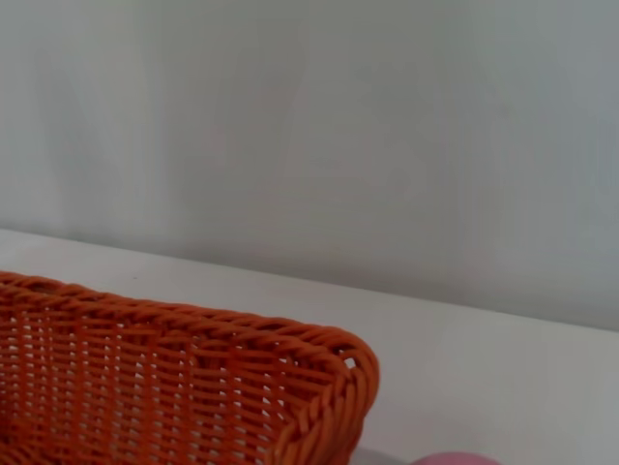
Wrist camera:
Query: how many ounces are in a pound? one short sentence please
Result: there are 16 ounces in a pound.
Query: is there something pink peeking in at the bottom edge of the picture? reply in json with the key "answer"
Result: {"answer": "yes"}
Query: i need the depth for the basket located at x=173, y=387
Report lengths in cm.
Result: about 26.8 centimeters
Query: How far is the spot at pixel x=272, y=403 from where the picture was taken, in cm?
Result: about 24.3 centimeters
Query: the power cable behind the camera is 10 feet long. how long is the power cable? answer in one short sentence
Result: the power cable is 10 feet long.
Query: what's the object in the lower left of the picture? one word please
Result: basket
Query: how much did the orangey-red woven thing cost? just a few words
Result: can't tell from the photo
